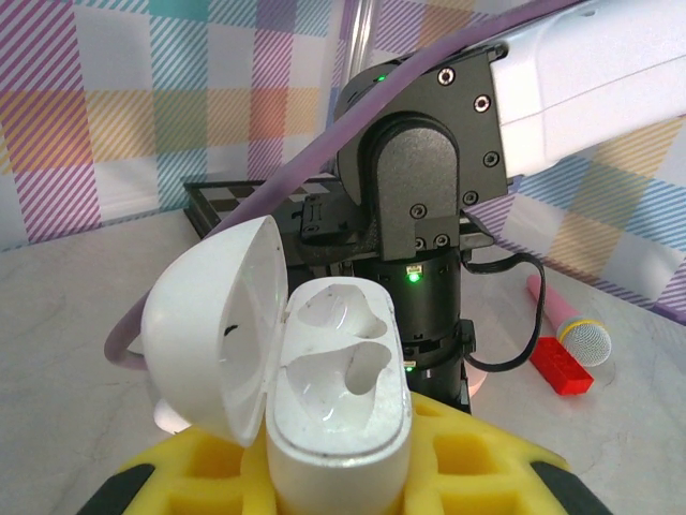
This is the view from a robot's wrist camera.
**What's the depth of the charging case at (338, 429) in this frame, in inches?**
I'd say 2.1 in.

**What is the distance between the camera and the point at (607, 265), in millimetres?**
Maybe 694 mm.

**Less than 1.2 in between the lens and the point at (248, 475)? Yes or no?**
No.

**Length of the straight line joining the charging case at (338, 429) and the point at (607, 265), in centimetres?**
I'd say 78.2 cm.

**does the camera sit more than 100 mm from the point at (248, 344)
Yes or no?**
No.

